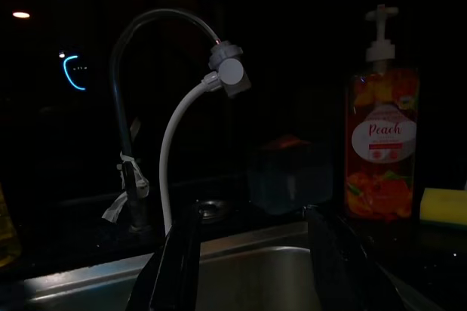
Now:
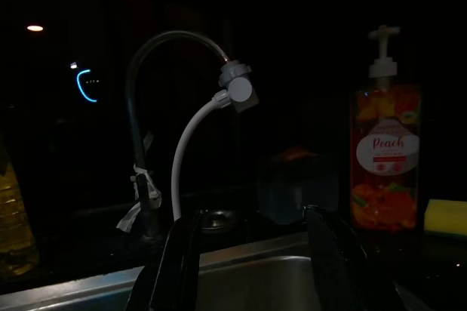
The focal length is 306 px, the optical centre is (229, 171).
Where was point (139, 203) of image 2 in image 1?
[125, 192]
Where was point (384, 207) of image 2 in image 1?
[379, 195]
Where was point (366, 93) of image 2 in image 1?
[362, 78]
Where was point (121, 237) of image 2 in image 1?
[107, 227]
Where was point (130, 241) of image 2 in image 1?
[117, 232]
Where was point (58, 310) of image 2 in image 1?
[43, 304]
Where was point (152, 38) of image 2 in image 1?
[137, 16]
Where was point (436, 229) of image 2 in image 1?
[432, 219]
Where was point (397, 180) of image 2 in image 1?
[394, 167]
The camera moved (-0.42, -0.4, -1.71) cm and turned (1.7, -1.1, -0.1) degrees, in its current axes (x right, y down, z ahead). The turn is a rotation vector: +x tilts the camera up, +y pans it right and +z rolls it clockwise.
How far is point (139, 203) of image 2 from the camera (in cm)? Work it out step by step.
Same point in image 1: (125, 192)
Lens distortion: small
Corrected for the turn = (125, 192) rotated by (-1.7, 1.1, 0.1) degrees = (131, 201)
Shift in x = 131 - 139 = -8 px, too small to triangulate
Depth by eye ≈ 43.8 cm
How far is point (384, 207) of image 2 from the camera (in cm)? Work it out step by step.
Same point in image 1: (379, 195)
Lens distortion: small
Corrected for the turn = (379, 195) rotated by (-1.7, 1.1, 0.1) degrees = (387, 205)
Shift in x = 387 - 384 = 3 px, too small to triangulate
Depth by eye ≈ 43.6 cm
